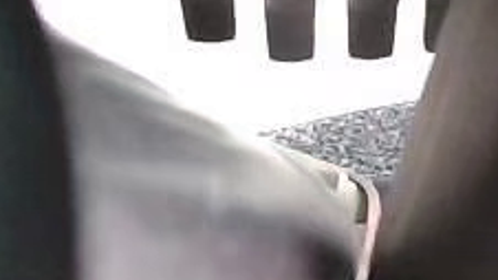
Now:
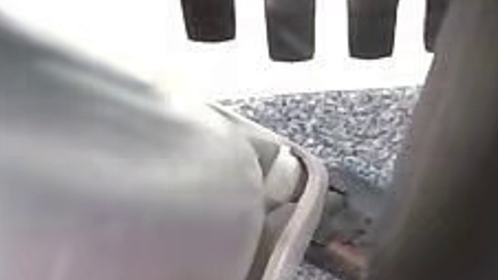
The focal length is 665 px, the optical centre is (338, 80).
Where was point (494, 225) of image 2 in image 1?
on the gripper
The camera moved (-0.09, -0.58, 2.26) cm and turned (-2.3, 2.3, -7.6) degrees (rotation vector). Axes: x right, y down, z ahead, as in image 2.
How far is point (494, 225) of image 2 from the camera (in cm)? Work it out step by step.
In image 1: it moves with the camera, so can't triangulate
Depth by eye ≈ 7.5 cm
